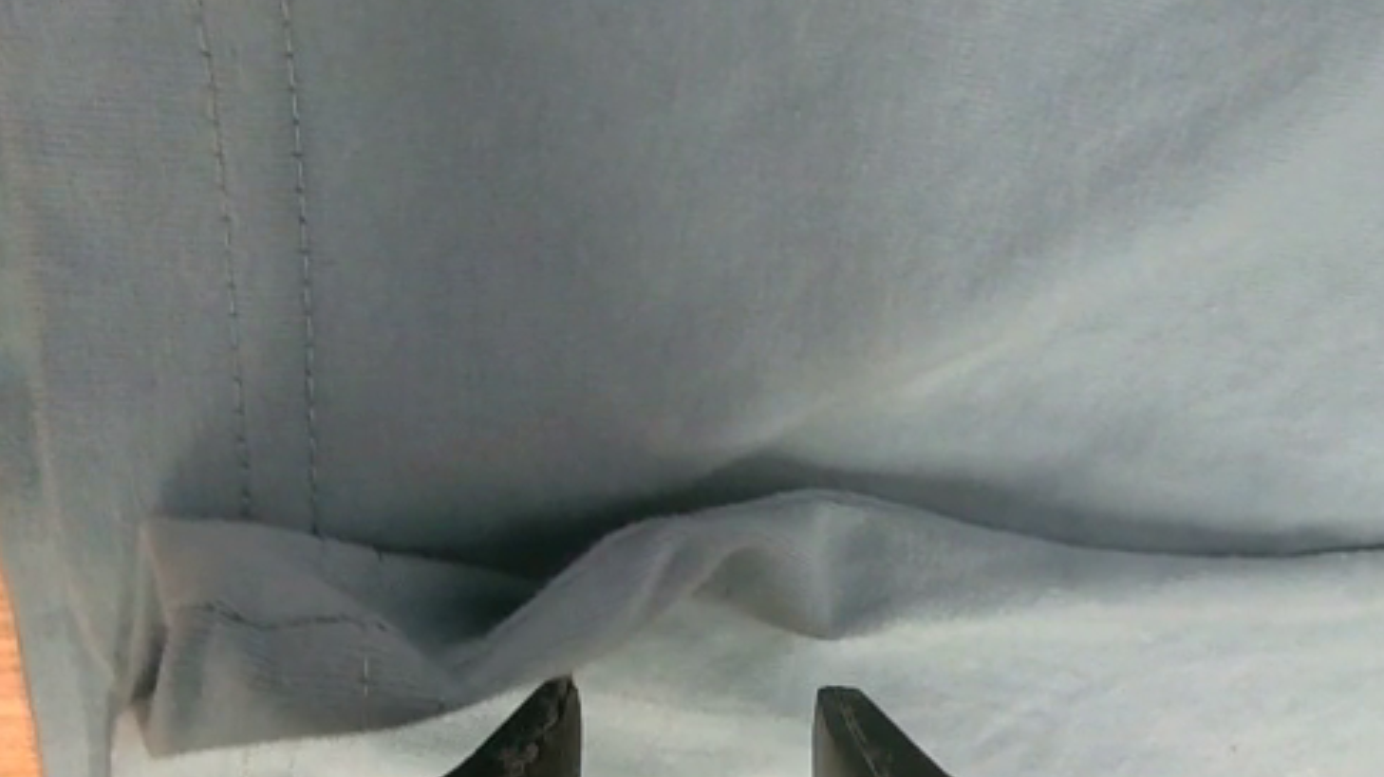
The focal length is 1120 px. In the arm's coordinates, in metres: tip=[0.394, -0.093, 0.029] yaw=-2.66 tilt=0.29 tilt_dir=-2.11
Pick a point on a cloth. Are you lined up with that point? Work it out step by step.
Cloth: at (1046, 308)
Spot straight below the gripper: (682, 630)
Offset right in the image ≈ 0.045 m
Offset up in the image ≈ 0.047 m
Image right, in the arm's axes = (cos(yaw), sin(yaw)) = (cos(-2.66), sin(-2.66)) = (-0.886, -0.463)
Image up, in the arm's axes = (-sin(yaw), cos(yaw)) = (0.463, -0.886)
Move = offset right × image right + offset up × image up = 0.045 × (-0.886, -0.463) + 0.047 × (0.463, -0.886) = (-0.018, -0.062) m
Target = tip + move = (0.394, -0.093) + (-0.018, -0.062) = (0.376, -0.155) m
Length of the move = √((-0.018)² + (-0.062)²) = 0.065 m
Lined up (within 0.02 m)? 0.065 ≥ 0.02, so no
